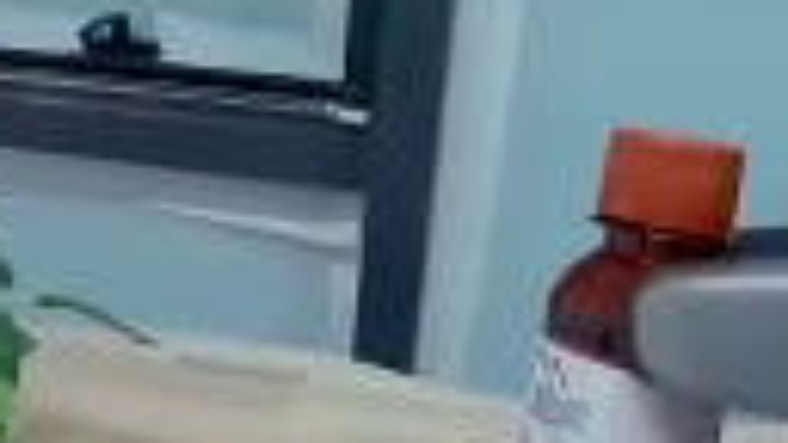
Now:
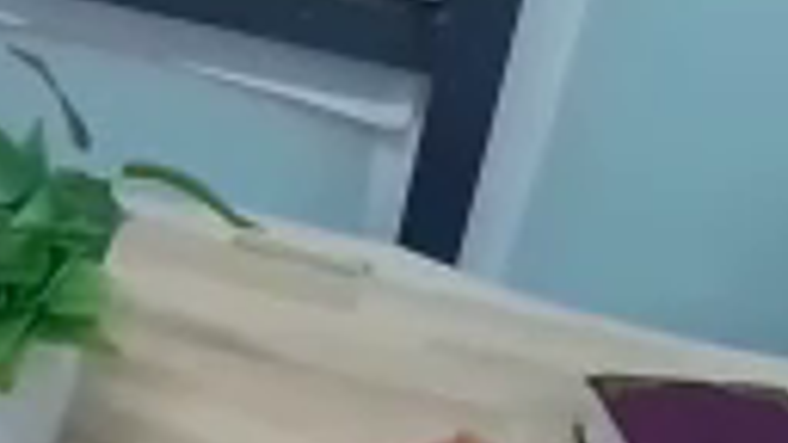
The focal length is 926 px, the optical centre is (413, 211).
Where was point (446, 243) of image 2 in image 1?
[398, 349]
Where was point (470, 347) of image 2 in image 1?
[387, 437]
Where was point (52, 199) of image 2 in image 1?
out of view
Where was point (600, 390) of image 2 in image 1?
out of view
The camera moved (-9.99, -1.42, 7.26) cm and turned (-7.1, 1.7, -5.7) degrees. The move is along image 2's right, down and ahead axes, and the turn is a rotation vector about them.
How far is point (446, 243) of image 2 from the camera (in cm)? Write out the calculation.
In image 1: (398, 349)
Lens distortion: small
Corrected for the turn = (398, 349) rotated by (7.1, -1.7, 5.7) degrees = (363, 230)
Parallax in x = 363 − 446 = -83 px
Pixels from centre = 363 − 413 = -50 px
Depth = (focal length × move right − pixels from centre × move ahead) ÷ parallax = (926 × (-9.99) − (-50) × 7.26) ÷ (-83) = (-9250.74 − (-363)) ÷ (-83) = -8887.74 ÷ (-83) = 107.1 cm
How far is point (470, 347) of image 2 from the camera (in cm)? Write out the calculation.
In image 1: (387, 437)
Lens distortion: small
Corrected for the turn = (387, 437) rotated by (7.1, -1.7, 5.7) degrees = (344, 314)
Parallax in x = 344 − 470 = -126 px
Pixels from centre = 344 − 413 = -69 px
Depth = (focal length × move right − pixels from centre × move ahead) ÷ parallax = (926 × (-9.99) − (-69) × 7.26) ÷ (-126) = (-9250.74 − (-500.94)) ÷ (-126) = -8749.8 ÷ (-126) = 69.4 cm
